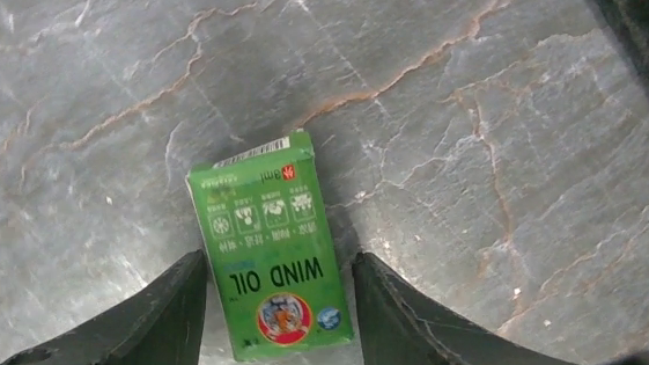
How far is the green box at (x=256, y=192) from the end of the gripper fingers?
1. 3 centimeters
2. 1 centimeter

1

